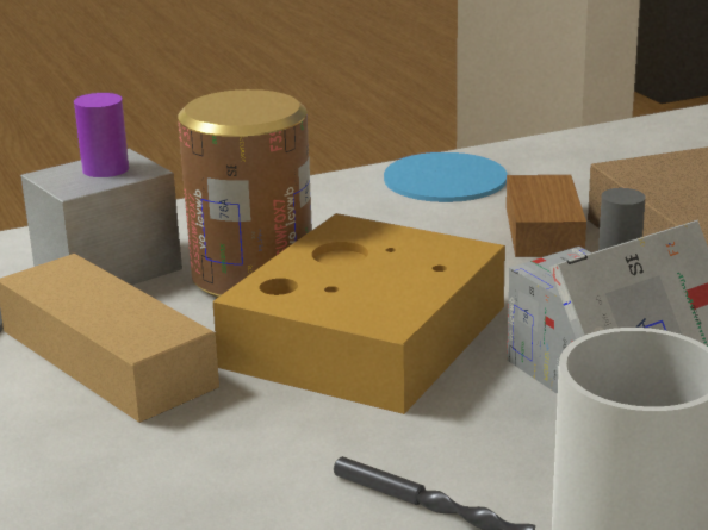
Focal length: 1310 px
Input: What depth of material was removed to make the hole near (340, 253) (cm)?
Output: About 0.6cm.
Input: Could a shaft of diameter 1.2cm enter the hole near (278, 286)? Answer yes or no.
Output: Yes.
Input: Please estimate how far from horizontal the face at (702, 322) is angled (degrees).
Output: About 53 degrees.
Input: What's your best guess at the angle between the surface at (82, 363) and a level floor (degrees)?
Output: About 90 degrees.
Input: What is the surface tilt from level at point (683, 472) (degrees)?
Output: About 90 degrees.
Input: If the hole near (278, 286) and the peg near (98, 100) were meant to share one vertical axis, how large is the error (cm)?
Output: About 16.0cm.
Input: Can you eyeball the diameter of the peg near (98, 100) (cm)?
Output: About 2.7cm.
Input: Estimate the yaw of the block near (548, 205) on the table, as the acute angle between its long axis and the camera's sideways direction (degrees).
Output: About 88 degrees.
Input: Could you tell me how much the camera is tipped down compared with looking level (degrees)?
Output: About 25 degrees.
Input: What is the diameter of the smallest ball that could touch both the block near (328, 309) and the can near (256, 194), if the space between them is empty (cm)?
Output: About 0.6cm.
